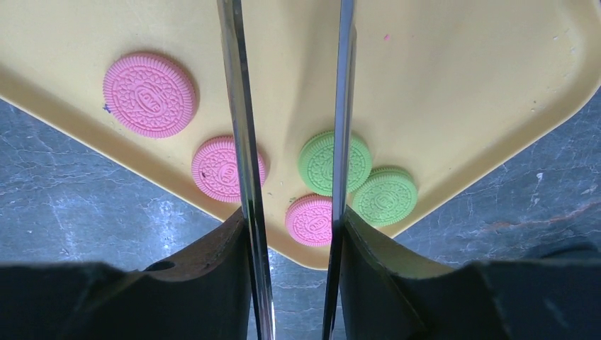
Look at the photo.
**depth of pixel (x=47, y=174)
Report lengths in metres. Tell me briefly.**
0.189 m or so.

**Find a pink macaron and give the pixel.**
(x=308, y=221)

**How far from the camera would you say the yellow tray seen at (x=439, y=85) is? Report lengths in metres. Answer in a sentence.**
I'd say 0.167 m.

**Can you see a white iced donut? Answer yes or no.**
no

